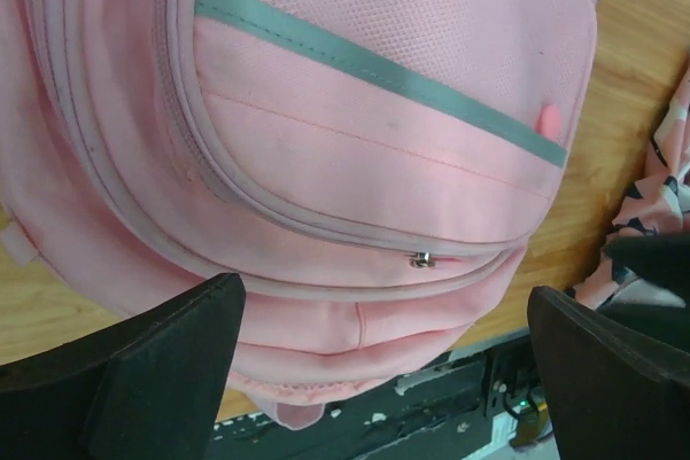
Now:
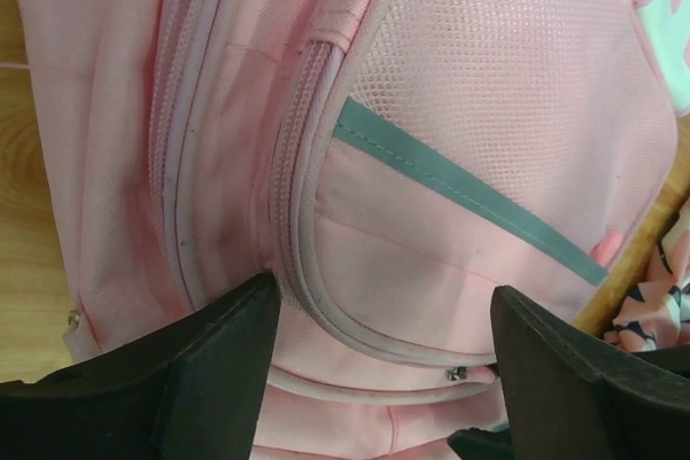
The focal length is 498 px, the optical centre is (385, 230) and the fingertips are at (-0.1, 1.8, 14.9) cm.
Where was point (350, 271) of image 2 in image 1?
[257, 146]
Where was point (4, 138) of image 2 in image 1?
out of view
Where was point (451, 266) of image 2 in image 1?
[368, 141]
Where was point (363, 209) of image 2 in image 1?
[252, 85]
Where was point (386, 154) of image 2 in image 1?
[259, 29]
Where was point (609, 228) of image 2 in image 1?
[546, 102]
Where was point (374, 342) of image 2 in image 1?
[308, 219]
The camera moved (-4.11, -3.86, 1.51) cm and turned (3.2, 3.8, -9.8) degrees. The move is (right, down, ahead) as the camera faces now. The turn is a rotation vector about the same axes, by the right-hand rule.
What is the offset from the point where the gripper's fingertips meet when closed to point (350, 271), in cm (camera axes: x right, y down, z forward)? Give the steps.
In image 1: (257, 146)
Lens distortion: small
Corrected for the turn = (257, 146) rotated by (-3.2, -3.8, 9.8) degrees = (237, 149)
Parallax in y = 149 - 271 = -122 px
Pixels from centre = 149 - 230 = -81 px
Depth = (focal length * move down - pixels from centre * move ahead) / parallax = (498 * (-3.86) - (-81) * 1.51) / (-122) = (-1922.28 - (-122.31)) / (-122) = -1799.97 / (-122) = 14.8 cm
Right of the camera = (x - centre x) * depth / focal length = (350 - 385) * 14.8 / 498 = -1.0 cm
Down from the camera = (y - centre y) * depth / focal length = (271 - 230) * 14.8 / 498 = 1.2 cm
Offset = (right, down, depth) - fingertips = (-1.0, 1.2, 14.8) - (-0.1, 1.8, 14.9) = (-0.9, -0.6, -0.1) cm
Between the fingers? yes
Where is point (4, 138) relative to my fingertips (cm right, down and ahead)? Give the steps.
In image 1: out of view, so can't triangulate
Depth by eye ~ 15.8 cm
Right of the camera ~ -12.3 cm
Down from the camera ~ -3.0 cm
Offset = (right, down, depth) - fingertips = (-12.3, -3.0, 15.8) - (-0.1, 1.8, 14.9) = (-12.2, -4.8, 0.9) cm
Between the fingers? no
